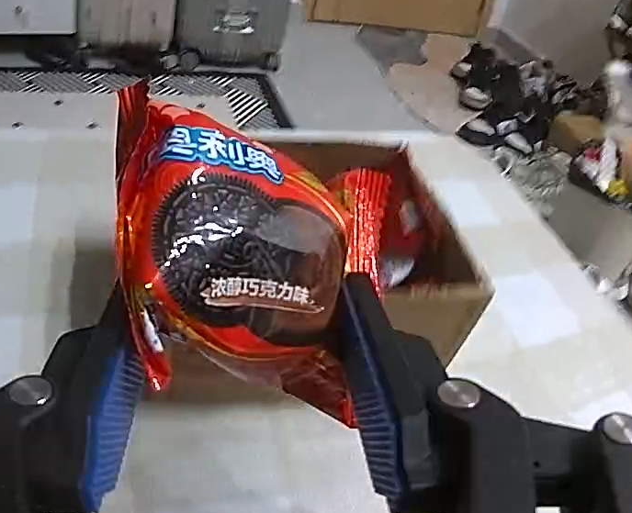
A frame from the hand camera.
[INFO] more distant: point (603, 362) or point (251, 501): Point (603, 362)
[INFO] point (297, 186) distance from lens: 12 cm
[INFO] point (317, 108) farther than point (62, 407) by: 169 cm
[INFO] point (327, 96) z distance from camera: 183 cm
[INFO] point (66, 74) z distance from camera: 162 cm
